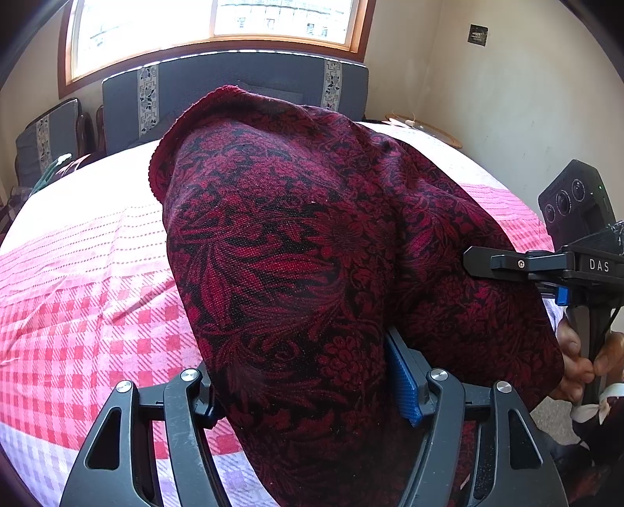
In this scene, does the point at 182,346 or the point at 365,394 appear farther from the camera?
the point at 182,346

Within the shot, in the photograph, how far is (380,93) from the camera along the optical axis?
49.42 inches

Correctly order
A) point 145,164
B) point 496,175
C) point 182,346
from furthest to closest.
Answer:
1. point 496,175
2. point 145,164
3. point 182,346

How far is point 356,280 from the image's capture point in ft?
0.292

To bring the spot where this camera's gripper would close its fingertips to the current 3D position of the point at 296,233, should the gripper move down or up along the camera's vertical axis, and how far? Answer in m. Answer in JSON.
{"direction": "up", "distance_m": 0.045}

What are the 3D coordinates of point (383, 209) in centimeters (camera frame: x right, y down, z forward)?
(3.6, -2.8, 11.8)

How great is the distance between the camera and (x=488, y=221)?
12.6 centimetres

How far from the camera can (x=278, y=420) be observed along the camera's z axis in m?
0.070

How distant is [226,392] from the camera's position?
0.071 meters

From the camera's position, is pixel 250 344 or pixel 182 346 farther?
pixel 182 346

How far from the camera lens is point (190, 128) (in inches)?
4.47

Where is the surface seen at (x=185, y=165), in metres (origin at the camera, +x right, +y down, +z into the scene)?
(-0.065, -0.050, 0.103)

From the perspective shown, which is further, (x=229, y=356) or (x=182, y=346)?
(x=182, y=346)

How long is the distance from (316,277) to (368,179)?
7.2cm

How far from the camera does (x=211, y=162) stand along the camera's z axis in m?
0.097

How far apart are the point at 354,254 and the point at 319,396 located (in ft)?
0.177

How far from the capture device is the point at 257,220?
0.083m

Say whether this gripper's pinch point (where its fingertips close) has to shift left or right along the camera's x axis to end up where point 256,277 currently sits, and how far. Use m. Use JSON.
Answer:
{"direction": "left", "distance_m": 0.018}

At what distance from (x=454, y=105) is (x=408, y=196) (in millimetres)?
1852

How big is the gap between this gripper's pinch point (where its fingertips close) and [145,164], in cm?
41.1

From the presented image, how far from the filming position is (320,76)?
0.935 meters

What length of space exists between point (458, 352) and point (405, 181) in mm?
107

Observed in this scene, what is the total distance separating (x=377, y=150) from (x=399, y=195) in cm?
4.1

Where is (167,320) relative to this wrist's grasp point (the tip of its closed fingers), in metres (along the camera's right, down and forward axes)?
(-0.113, 0.009, 0.028)

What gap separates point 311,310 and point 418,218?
0.266 feet

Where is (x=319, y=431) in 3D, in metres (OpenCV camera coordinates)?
(0.002, 0.060, 0.071)

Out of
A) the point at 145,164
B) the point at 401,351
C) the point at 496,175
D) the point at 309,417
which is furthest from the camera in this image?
the point at 496,175
